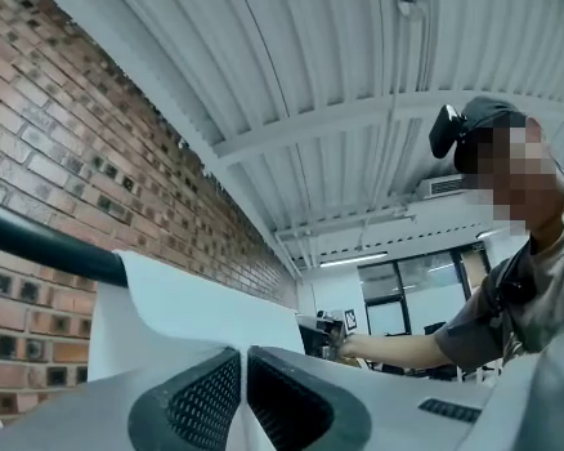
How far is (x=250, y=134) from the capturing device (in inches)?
59.41

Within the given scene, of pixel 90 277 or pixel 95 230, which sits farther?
pixel 95 230

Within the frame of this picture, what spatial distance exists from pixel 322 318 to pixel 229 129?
5.063 ft

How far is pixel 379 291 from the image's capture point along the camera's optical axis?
158.33 inches

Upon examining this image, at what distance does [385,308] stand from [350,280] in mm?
1042

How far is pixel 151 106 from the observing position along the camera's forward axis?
741 mm

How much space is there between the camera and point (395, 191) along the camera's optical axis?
2516 mm

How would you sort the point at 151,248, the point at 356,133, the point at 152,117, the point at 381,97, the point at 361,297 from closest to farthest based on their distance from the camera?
1. the point at 151,248
2. the point at 152,117
3. the point at 381,97
4. the point at 356,133
5. the point at 361,297

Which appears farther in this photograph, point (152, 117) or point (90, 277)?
point (152, 117)

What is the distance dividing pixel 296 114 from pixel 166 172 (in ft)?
3.732

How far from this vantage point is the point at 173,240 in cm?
72.5

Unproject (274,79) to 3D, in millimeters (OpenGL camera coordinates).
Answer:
(-9, 1000, -1207)

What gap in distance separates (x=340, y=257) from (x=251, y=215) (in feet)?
9.540

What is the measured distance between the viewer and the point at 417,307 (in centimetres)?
377.9

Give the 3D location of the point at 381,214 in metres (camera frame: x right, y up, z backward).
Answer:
(1.240, 0.154, -2.397)

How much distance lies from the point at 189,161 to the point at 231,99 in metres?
0.644

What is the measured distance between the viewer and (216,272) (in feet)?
3.353

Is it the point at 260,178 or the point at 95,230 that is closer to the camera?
the point at 95,230

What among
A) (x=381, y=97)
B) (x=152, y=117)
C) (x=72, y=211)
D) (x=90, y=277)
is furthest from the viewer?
(x=381, y=97)

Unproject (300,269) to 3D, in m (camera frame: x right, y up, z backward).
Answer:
(0.422, -0.958, -4.210)

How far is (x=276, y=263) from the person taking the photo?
259.7 cm

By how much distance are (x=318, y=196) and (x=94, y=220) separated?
2.305 meters

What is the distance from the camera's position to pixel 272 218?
275.8cm
